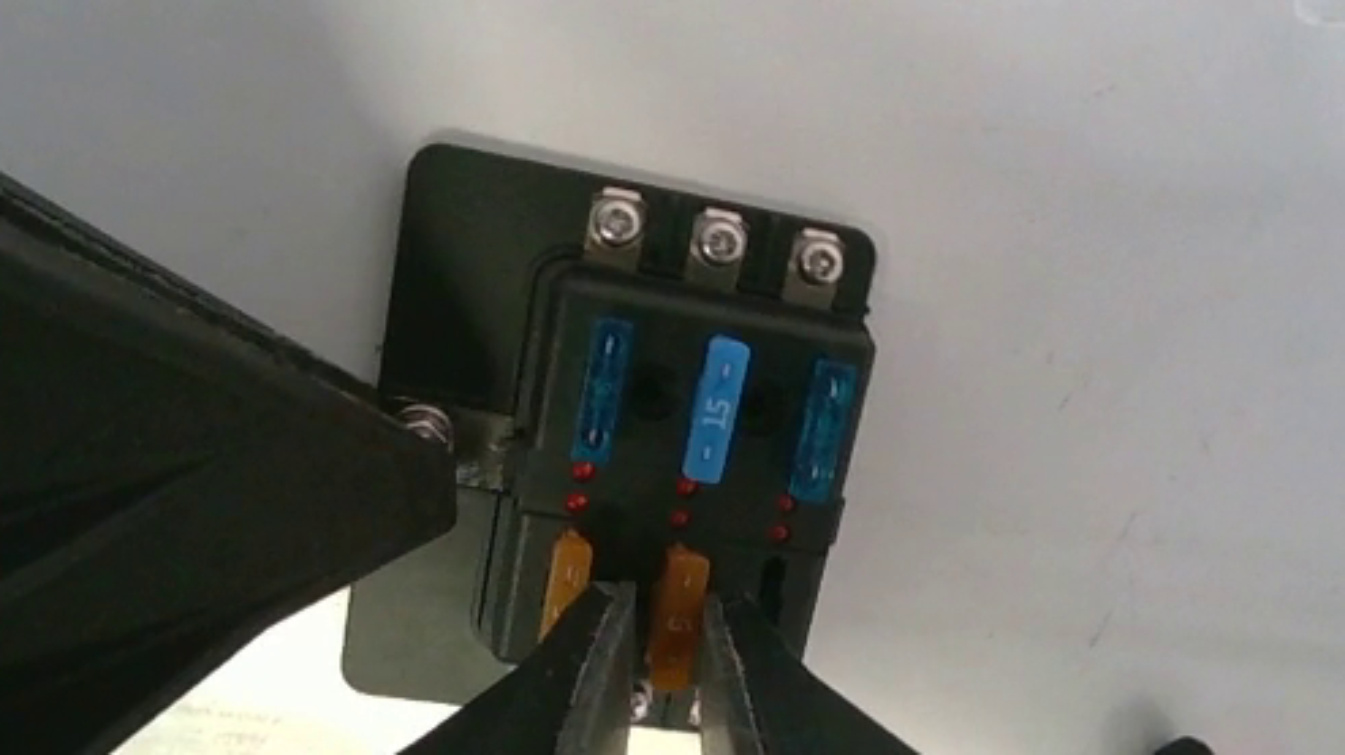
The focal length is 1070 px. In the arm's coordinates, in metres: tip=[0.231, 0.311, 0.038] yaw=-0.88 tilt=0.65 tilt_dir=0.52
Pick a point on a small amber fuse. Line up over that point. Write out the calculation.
Small amber fuse: pixel (680, 596)
Spot straight below the gripper: (642, 603)
Gap right in the image ~ 0.005 m
Gap up in the image ~ 0.001 m
Image right, in the arm's axes = (cos(yaw), sin(yaw)) = (cos(-0.88), sin(-0.88)) = (0.637, -0.771)
Image up, in the arm's axes = (-sin(yaw), cos(yaw)) = (0.771, 0.637)
Move = gap right * image right + gap up * image up = 0.005 * (0.637, -0.771) + 0.001 * (0.771, 0.637) = (0.004, -0.003) m
Goal = tip + move = (0.231, 0.311) + (0.004, -0.003) = (0.235, 0.308) m
Length of the move = sqrt(0.004**2 + (-0.003)**2) = 0.005 m
Lined up already (within 0.02 m)? 0.005 < 0.02, so yes
